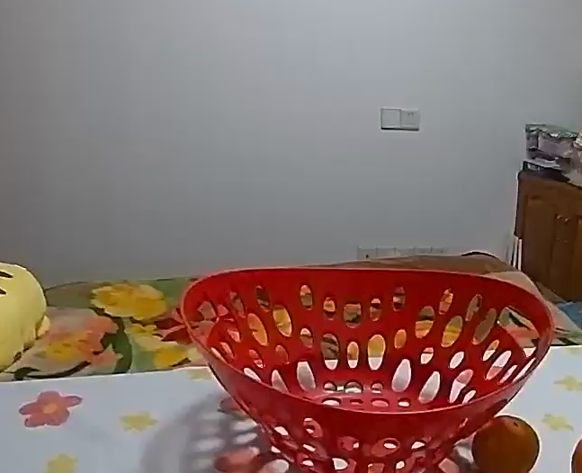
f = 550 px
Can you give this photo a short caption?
Red basket on a floral tablecloth
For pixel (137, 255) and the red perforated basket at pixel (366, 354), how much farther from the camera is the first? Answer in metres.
Around 1.80 m deeper.
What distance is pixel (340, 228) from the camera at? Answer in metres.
It's roughly 2.39 m from the lens.
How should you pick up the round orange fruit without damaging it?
Grip it gently around its sides.
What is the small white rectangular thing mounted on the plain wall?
It looks like a pair of wall plates for a switch or socket.
